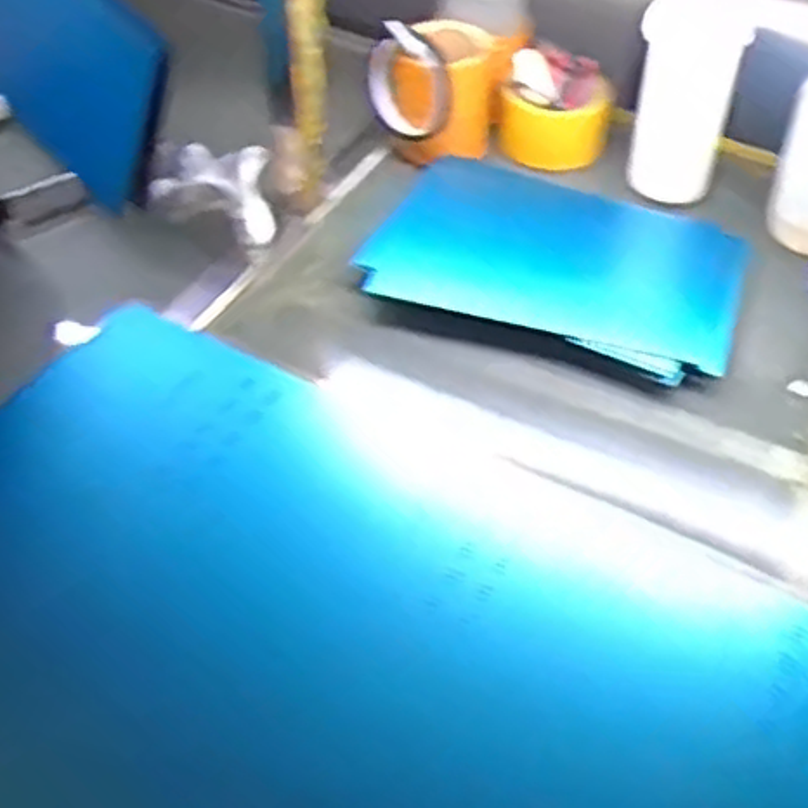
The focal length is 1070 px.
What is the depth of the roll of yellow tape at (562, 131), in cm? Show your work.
Edges: (496, 125), (610, 125)
Physical size ≈ 10.3 cm
Size in pixels = 610 - 496 = 114 px
Distance from the camera = focal length · physical size / size in pixels = 1070 · 10.3 / 114 = 96.7 cm
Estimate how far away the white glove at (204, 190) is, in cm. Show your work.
Edges: (147, 205), (270, 205)
Physical size ≈ 9.3 cm
Size in pixels = 270 - 147 = 123 px
Distance from the camera = focal length · physical size / size in pixels = 1070 · 9.3 / 123 = 80.9 cm
